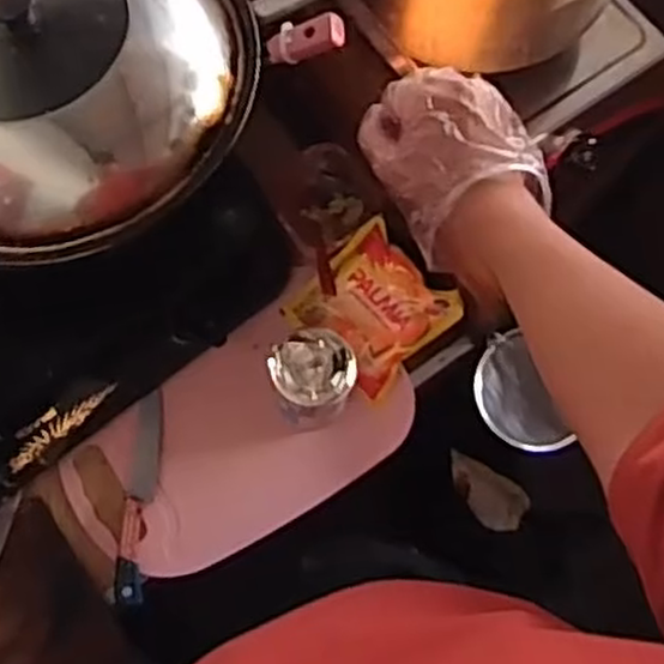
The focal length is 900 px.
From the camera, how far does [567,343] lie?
545 mm

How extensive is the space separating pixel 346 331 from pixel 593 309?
382mm

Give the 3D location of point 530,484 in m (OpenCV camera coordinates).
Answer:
(0.244, 0.189, 1.131)

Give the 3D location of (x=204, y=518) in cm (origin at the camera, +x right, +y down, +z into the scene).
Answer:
(-12.2, 17.9, 85.9)

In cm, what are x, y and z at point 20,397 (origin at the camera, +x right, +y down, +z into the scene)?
(-28.2, 5.9, 80.2)

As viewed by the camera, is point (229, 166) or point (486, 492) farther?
point (486, 492)

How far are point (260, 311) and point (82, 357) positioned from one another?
18.6cm

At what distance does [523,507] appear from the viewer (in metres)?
1.128

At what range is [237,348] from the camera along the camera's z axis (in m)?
0.895

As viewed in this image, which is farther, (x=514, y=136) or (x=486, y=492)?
(x=486, y=492)

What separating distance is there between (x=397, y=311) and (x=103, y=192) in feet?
1.017

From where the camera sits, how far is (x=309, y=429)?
0.874 meters

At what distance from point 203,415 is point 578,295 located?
1.439 feet

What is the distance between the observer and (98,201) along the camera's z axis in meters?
0.721

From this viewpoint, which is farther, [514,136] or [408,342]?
[408,342]

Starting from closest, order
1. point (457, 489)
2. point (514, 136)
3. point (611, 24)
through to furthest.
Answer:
point (514, 136) → point (611, 24) → point (457, 489)

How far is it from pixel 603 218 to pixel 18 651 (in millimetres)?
980

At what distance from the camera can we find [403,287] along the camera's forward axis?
0.877 m

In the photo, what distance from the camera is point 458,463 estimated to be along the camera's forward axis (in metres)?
1.125

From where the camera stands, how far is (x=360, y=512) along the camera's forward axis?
3.651 feet

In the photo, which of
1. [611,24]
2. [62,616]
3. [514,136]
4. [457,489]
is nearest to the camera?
[514,136]

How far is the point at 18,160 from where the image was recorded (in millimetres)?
713

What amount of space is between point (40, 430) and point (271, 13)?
419 mm
